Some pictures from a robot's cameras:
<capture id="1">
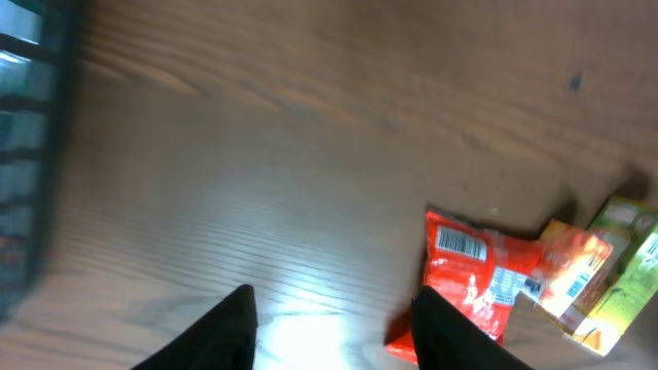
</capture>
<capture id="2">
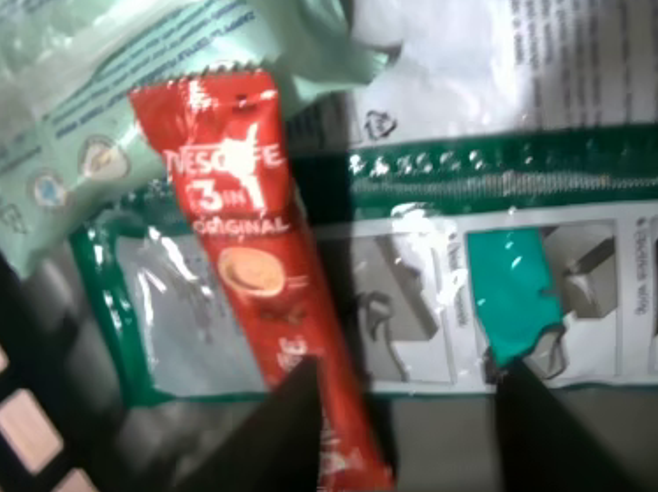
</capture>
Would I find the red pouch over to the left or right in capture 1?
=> right
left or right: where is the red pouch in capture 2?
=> left
